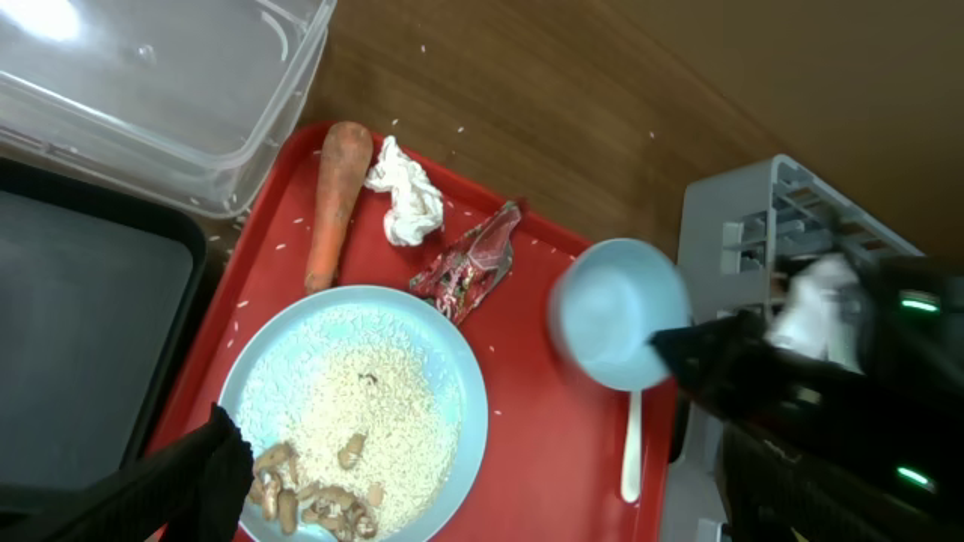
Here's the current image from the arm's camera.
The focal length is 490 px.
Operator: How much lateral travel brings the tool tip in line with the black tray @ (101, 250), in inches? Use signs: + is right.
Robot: -9
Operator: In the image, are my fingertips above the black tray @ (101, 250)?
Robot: no
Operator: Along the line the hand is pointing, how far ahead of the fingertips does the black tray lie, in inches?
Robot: 8
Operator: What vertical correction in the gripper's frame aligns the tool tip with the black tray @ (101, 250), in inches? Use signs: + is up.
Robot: -2
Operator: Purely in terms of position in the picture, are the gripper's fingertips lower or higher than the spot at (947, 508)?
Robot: higher
